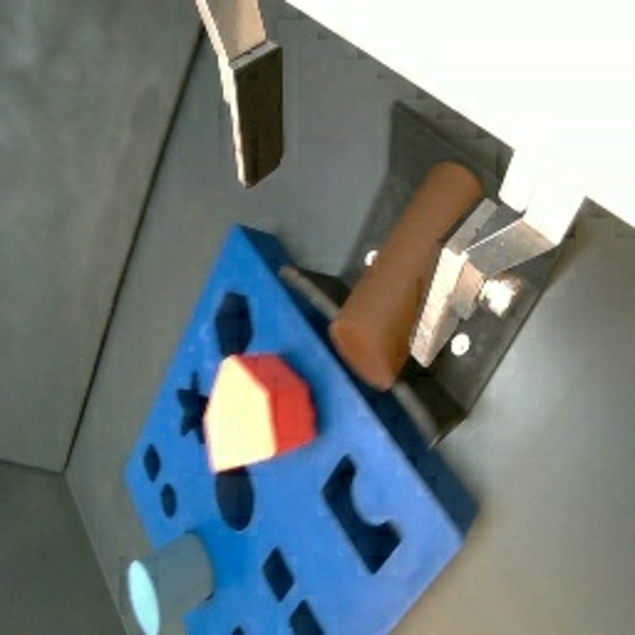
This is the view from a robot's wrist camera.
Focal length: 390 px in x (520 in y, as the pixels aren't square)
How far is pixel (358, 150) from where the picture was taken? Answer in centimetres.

~30.2cm

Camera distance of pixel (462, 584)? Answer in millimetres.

~254mm

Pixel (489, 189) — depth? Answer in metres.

~0.220m

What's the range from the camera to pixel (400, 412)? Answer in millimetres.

~265mm

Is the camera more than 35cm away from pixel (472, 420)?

no

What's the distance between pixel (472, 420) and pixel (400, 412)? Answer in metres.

~0.046m

